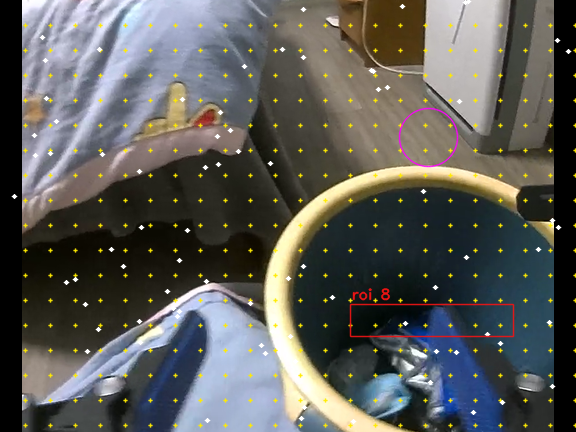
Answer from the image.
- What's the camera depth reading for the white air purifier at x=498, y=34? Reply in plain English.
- 57.3 centimetres or so.
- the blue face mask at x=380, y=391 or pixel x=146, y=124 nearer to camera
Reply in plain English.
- Pixel x=146, y=124.
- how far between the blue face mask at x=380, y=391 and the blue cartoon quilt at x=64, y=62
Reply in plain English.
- I get 49.4 centimetres.
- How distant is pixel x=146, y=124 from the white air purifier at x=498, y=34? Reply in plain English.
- 70.7 centimetres
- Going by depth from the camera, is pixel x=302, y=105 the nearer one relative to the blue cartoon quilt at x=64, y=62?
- No.
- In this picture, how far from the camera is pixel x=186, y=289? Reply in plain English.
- Roughly 58.2 centimetres.
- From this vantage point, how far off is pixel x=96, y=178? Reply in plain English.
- It's roughly 31.2 centimetres from the lens.
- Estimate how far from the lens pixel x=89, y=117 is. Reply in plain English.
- It's 29.4 centimetres away.
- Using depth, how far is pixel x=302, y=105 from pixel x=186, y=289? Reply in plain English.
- Approximately 70.2 centimetres.
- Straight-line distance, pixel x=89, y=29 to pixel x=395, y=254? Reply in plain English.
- Somewhere around 41.2 centimetres.
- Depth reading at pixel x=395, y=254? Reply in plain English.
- Its depth is about 36.0 centimetres.
